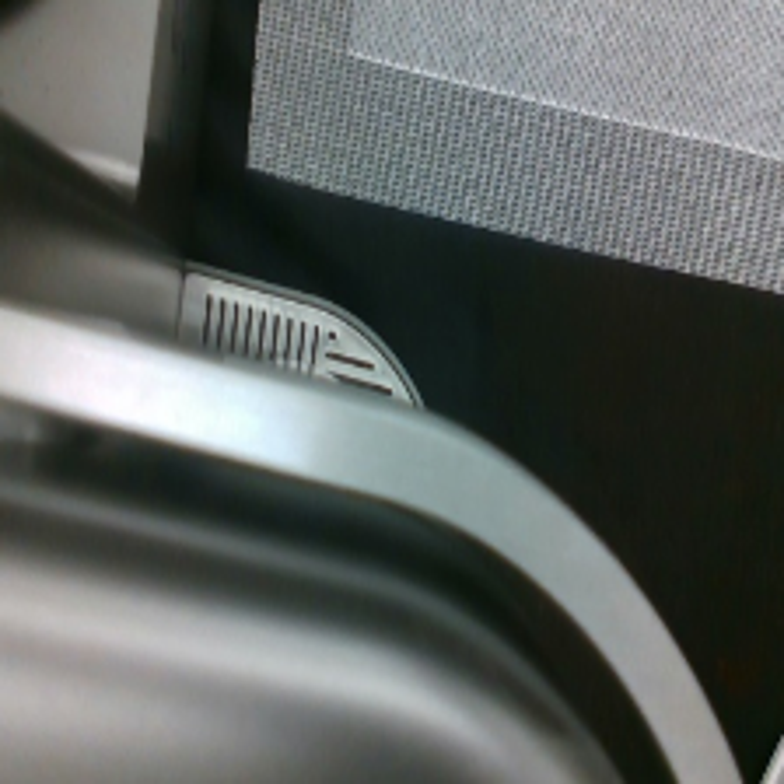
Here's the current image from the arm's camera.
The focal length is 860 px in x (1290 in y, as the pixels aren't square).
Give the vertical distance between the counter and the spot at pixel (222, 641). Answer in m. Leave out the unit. 0.303
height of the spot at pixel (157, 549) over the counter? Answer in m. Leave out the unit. 0.298
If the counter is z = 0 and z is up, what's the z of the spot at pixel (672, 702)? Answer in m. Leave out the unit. 0.294
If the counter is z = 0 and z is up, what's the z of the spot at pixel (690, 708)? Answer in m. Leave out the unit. 0.294
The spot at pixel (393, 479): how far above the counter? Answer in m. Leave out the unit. 0.292
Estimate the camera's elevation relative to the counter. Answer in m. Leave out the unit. 0.391
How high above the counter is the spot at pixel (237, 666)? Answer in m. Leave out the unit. 0.304
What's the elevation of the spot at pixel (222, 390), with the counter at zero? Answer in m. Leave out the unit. 0.289
